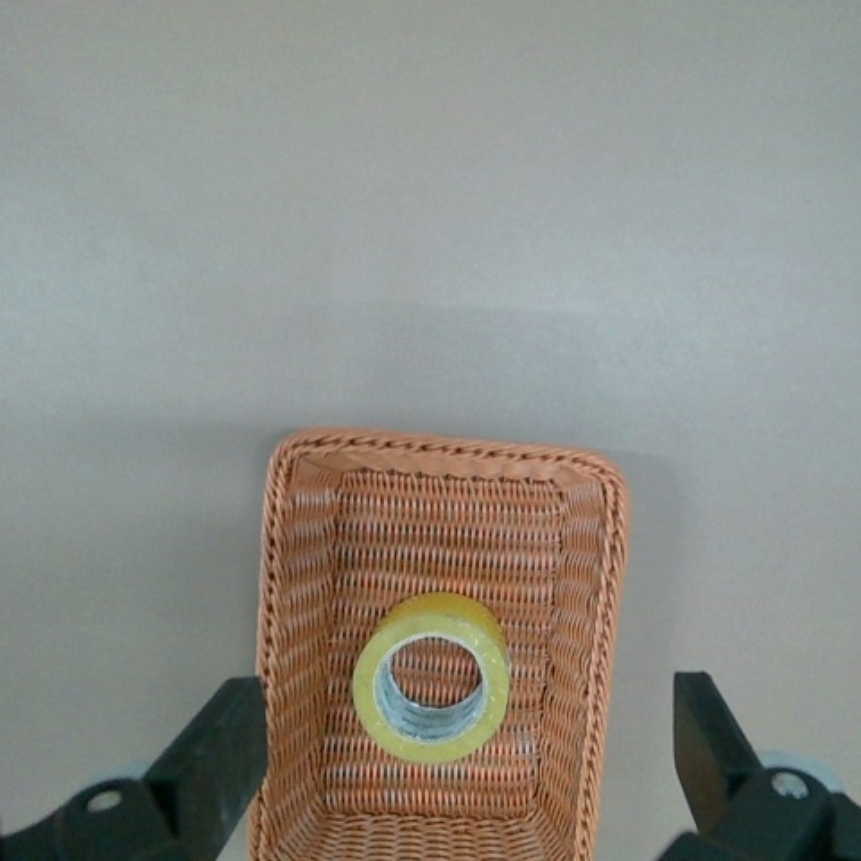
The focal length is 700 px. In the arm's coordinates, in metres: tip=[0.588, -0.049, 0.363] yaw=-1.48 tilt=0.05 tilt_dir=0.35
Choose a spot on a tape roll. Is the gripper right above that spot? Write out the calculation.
Tape roll: pixel (417, 734)
Going straight down, the gripper lands at: (502, 478)
Gap right in the picture ≈ -0.062 m
Gap up in the picture ≈ -0.177 m
Picture right, in the arm's axes = (cos(yaw), sin(yaw)) = (cos(-1.48), sin(-1.48)) = (0.091, -0.996)
Picture up, in the arm's axes = (-sin(yaw), cos(yaw)) = (0.996, 0.091)
Move = gap right * picture right + gap up * picture up = -0.062 * (0.091, -0.996) + (-0.177) * (0.996, 0.091) = (-0.182, 0.046) m
Goal = tip + move = (0.588, -0.049) + (-0.182, 0.046) = (0.406, -0.003) m
Length of the move = sqrt((-0.182)^2 + 0.046^2) = 0.188 m
Lined up (within 0.02 m)? 0.188 >= 0.02, so no
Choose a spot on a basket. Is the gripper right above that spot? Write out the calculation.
Basket: pixel (377, 519)
Going straight down, the gripper lands at: (502, 478)
Gap right in the picture ≈ -0.094 m
Gap up in the picture ≈ -0.031 m
Picture right, in the arm's axes = (cos(yaw), sin(yaw)) = (cos(-1.48), sin(-1.48)) = (0.091, -0.996)
Picture up, in the arm's axes = (-sin(yaw), cos(yaw)) = (0.996, 0.091)
Move = gap right * picture right + gap up * picture up = -0.094 * (0.091, -0.996) + (-0.031) * (0.996, 0.091) = (-0.039, 0.091) m
Goal = tip + move = (0.588, -0.049) + (-0.039, 0.091) = (0.549, 0.042) m
Length of the move = sqrt((-0.039)^2 + 0.091^2) = 0.099 m
Lined up (within 0.02 m)? 0.099 >= 0.02, so no
